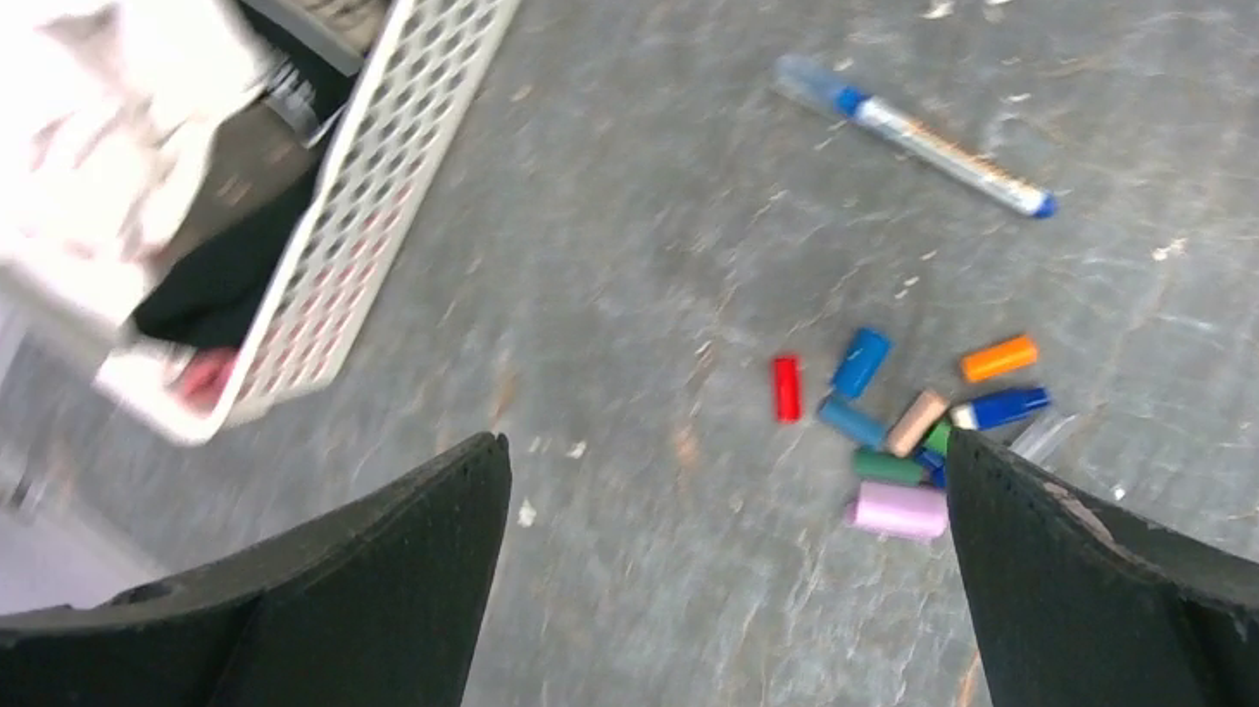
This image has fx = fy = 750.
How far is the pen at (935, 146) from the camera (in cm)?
32.7
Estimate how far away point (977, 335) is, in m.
0.334
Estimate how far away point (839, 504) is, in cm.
35.7
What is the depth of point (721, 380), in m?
0.360
